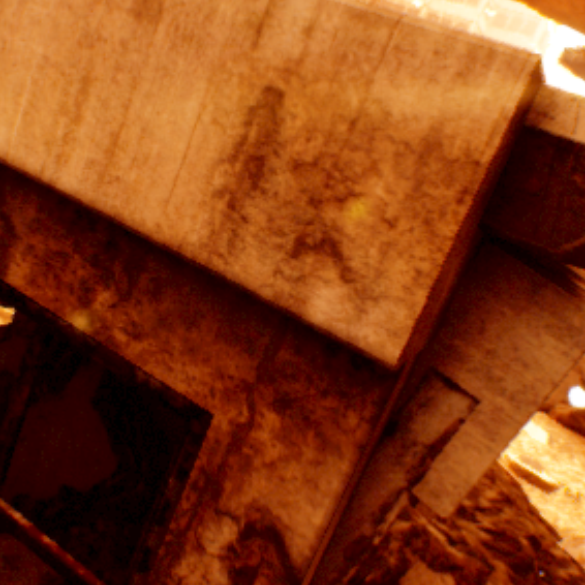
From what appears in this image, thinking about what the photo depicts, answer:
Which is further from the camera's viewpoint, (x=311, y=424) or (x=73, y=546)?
(x=73, y=546)

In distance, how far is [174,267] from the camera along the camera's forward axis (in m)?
1.76

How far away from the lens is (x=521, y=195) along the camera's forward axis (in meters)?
1.51

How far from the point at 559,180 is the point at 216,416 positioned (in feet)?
3.30

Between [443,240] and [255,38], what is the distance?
0.62m

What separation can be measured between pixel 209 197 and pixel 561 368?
98 cm

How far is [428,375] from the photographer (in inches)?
73.6

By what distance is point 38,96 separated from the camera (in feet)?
5.66

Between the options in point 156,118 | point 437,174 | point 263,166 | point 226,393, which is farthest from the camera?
point 226,393

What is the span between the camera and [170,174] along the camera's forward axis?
1590 mm

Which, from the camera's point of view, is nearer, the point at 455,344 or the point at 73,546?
the point at 455,344

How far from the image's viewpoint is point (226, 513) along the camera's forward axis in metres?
1.77

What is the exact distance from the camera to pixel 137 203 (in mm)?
1635

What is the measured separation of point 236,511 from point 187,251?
0.70m

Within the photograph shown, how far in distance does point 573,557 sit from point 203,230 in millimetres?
6026

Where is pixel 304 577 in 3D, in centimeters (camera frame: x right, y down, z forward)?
(2, 72, 173)

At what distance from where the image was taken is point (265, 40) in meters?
1.46

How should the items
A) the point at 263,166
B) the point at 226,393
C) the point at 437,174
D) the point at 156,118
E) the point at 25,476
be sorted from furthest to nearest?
the point at 25,476
the point at 226,393
the point at 156,118
the point at 263,166
the point at 437,174

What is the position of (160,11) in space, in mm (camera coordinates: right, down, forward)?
(-326, -688, 1558)

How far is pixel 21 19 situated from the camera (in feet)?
5.65

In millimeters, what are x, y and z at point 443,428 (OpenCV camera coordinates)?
(404, 367, 1869)

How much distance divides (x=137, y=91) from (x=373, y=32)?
1.98ft

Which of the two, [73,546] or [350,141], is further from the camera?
[73,546]
